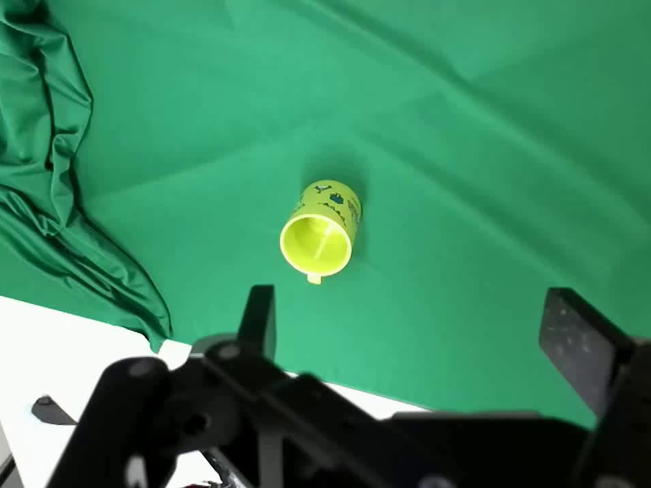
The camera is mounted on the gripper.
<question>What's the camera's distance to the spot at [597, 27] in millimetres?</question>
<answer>495 millimetres.</answer>
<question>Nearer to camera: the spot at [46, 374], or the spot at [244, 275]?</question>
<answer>The spot at [244, 275].</answer>
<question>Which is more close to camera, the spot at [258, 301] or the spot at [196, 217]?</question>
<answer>The spot at [258, 301].</answer>
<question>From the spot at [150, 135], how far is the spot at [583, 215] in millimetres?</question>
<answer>553 millimetres.</answer>
